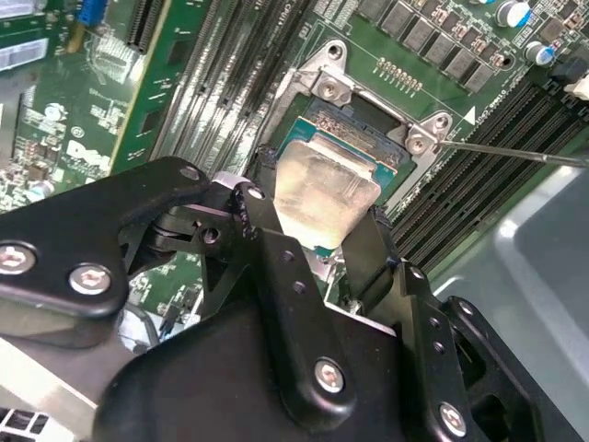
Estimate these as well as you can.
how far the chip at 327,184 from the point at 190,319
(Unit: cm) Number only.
15

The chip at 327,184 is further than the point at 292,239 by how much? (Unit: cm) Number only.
5

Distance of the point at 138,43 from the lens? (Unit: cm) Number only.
13

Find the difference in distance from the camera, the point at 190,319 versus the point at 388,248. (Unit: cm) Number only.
11

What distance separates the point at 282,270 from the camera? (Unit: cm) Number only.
8

